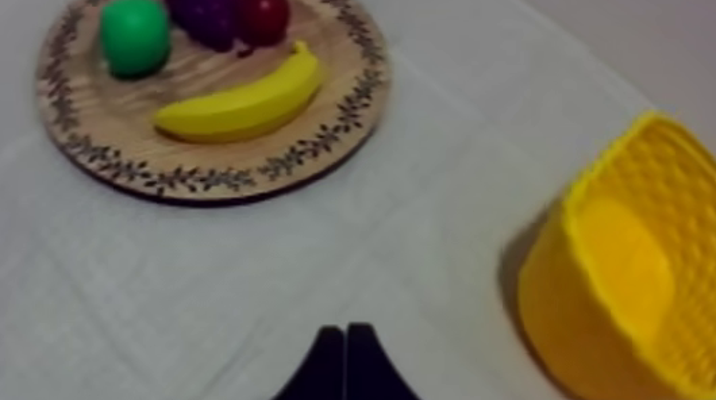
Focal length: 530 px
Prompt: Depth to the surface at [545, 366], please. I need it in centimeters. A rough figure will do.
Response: Maybe 36 cm.

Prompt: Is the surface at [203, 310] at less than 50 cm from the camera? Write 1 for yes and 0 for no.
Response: 1

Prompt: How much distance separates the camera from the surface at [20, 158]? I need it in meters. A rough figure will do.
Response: It's 0.33 m away.

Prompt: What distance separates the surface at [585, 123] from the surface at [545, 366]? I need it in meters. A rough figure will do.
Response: Roughly 0.27 m.

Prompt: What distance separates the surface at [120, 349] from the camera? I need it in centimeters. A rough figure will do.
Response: About 29 cm from the camera.

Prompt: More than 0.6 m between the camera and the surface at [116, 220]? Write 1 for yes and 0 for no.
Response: 0

